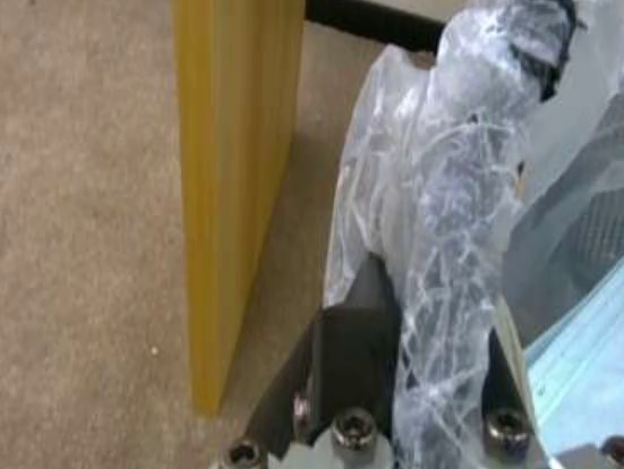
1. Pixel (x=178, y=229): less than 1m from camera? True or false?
true
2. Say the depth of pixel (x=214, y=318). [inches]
Approximately 17.7in.
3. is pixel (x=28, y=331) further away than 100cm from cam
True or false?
false
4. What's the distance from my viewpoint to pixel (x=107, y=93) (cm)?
Approximately 79.4cm.
